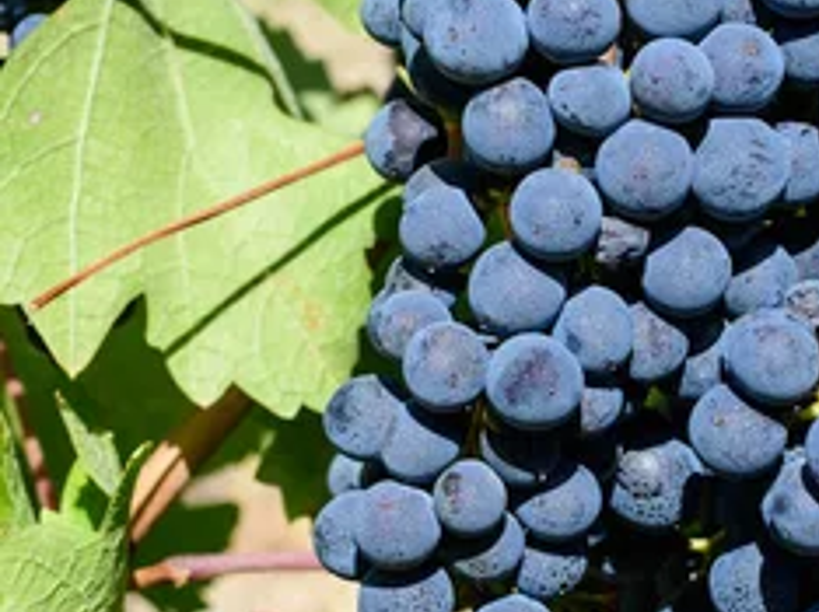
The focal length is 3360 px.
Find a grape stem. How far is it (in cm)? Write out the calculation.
Position in the image: (194, 222)
Edge pixels: (26, 306), (358, 145)
Apparent size = sqrt((358 - 26)^2 + (306 - 145)^2) = 369 px
Real size ≈ 5.0 cm
Distance from the camera = focal length * real size / apparent size = 3360 * 5.0 / 369 = 45.5 cm
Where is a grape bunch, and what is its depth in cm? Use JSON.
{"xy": [750, 340], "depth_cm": 37.3}
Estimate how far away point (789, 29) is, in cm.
38.1
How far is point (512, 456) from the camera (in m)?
0.38
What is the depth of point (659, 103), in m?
0.37
